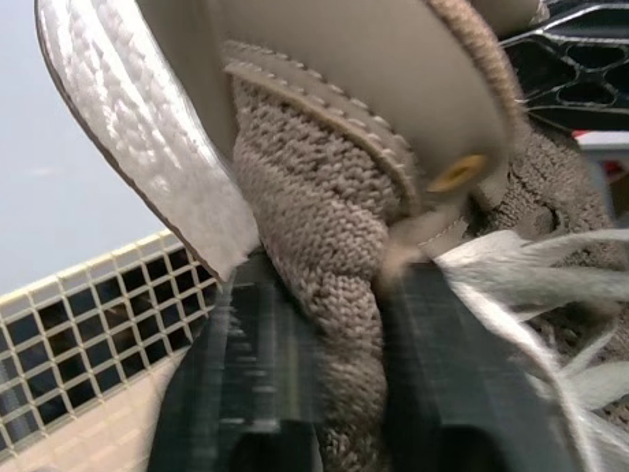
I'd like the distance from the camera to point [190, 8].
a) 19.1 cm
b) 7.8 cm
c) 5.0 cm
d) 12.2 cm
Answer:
b
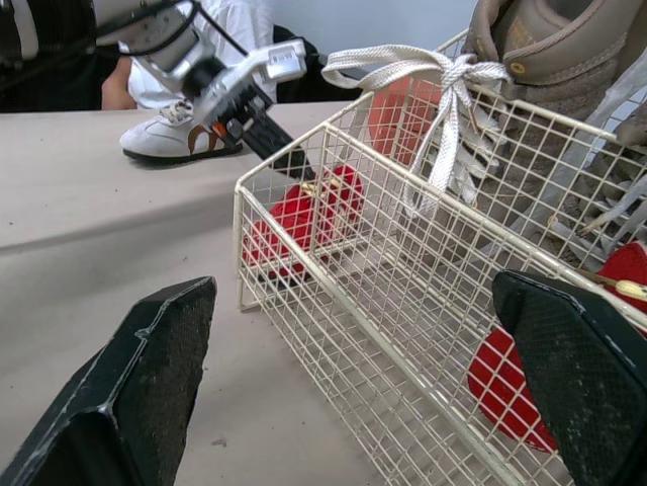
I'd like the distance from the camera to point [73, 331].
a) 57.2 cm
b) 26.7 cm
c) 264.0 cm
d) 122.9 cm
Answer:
b
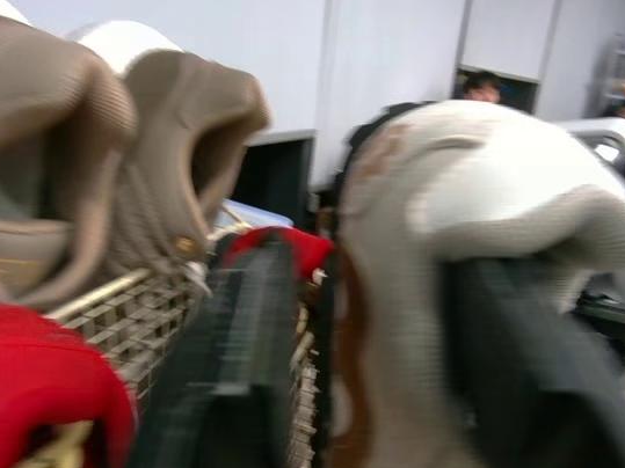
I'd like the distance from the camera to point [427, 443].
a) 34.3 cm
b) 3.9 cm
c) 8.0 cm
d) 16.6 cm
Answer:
c
